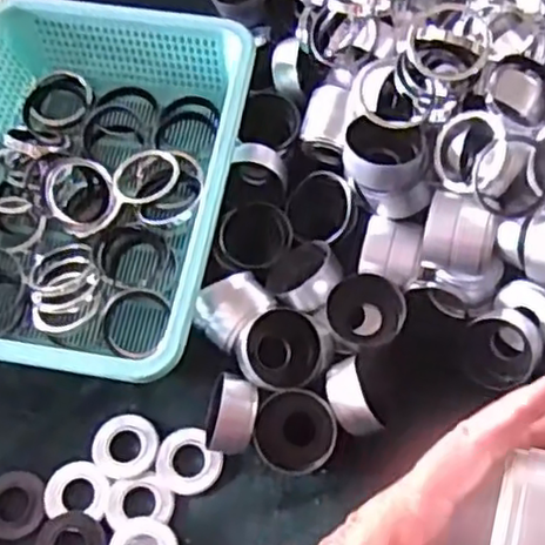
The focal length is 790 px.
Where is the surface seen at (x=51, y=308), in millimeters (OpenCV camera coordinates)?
(-208, 35, 754)

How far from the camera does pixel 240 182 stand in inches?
30.78

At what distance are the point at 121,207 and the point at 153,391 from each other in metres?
0.182

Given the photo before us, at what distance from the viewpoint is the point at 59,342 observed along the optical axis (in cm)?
75.5

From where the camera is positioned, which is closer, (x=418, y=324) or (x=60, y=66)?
(x=418, y=324)

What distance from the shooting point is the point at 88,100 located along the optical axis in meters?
0.835

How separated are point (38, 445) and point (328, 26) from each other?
475 mm

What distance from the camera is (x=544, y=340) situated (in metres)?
0.667

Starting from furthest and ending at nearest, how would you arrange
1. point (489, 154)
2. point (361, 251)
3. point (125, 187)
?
point (125, 187)
point (361, 251)
point (489, 154)

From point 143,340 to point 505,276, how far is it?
0.337 m

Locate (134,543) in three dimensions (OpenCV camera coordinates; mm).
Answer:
(-118, 232, 667)

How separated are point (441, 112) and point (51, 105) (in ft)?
1.424

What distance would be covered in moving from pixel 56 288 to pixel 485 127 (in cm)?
41.7

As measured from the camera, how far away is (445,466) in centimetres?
30.9

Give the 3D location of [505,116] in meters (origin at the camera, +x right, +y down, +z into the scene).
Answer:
(0.187, -0.124, 0.629)

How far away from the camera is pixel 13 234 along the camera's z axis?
80.5cm

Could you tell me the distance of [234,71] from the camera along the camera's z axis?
0.761 metres

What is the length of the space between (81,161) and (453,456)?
56.7 centimetres

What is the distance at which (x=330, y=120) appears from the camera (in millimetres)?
764

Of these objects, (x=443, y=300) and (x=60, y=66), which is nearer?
(x=443, y=300)

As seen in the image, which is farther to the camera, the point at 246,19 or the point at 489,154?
the point at 246,19

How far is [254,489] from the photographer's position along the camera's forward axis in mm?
686

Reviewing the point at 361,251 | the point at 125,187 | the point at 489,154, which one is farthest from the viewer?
the point at 125,187
